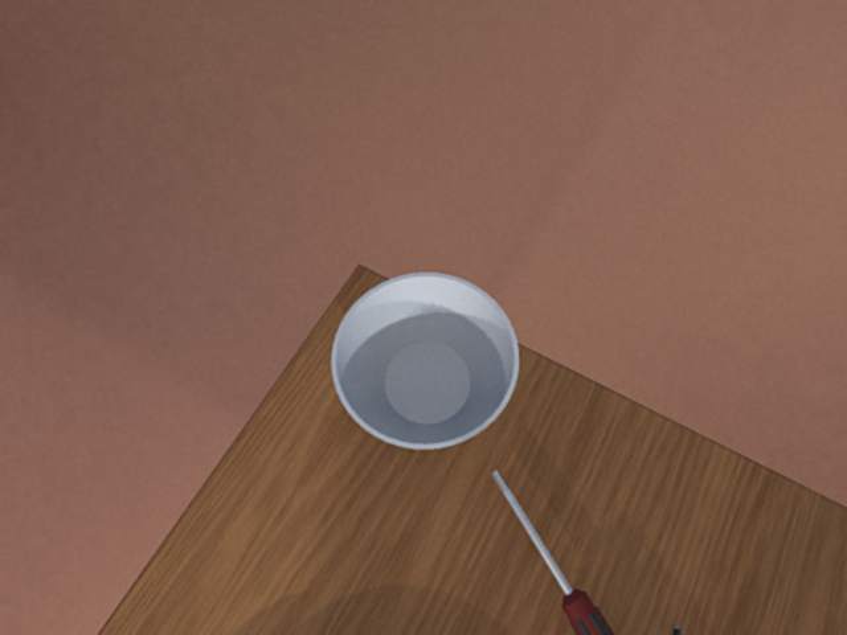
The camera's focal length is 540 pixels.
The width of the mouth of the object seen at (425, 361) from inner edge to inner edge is 8.3cm.
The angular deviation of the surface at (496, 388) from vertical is 23°.
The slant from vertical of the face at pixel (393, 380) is 90°.
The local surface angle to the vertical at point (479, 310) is 21°.
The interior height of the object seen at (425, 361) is 4.2cm.
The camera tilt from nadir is 24°.
